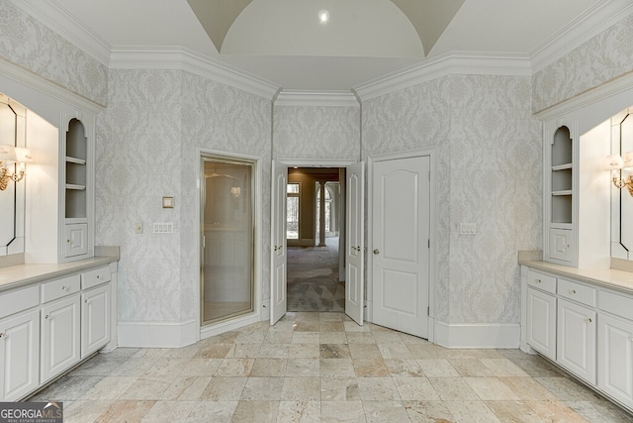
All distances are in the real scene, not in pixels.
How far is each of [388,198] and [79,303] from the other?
132 inches

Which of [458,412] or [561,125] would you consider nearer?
[458,412]

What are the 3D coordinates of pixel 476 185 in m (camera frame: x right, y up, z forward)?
(1.73, 0.28, 3.54)

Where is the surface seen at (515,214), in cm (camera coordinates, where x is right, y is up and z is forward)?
(217, -3, 355)

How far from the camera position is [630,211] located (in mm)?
2836

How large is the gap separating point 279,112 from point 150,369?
11.1 feet

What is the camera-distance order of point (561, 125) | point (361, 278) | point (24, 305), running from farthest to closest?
point (361, 278) → point (561, 125) → point (24, 305)

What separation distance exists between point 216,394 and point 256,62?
10.9 feet

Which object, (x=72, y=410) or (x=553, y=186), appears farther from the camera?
(x=553, y=186)

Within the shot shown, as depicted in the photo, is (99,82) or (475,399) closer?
(475,399)

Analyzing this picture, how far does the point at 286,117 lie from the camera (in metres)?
4.55

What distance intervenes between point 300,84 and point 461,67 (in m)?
1.93

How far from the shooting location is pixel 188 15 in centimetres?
284

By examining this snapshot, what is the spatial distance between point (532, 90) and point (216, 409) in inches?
170

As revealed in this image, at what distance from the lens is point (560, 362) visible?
9.50 ft

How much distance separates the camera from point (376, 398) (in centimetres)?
256

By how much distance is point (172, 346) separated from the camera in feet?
11.4

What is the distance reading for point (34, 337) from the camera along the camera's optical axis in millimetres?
2418

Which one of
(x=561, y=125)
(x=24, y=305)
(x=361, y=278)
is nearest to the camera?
(x=24, y=305)

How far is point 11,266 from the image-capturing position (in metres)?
2.75

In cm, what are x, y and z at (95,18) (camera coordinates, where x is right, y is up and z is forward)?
(-197, 172, 290)

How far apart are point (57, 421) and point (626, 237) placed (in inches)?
186

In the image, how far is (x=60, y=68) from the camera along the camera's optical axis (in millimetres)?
2895
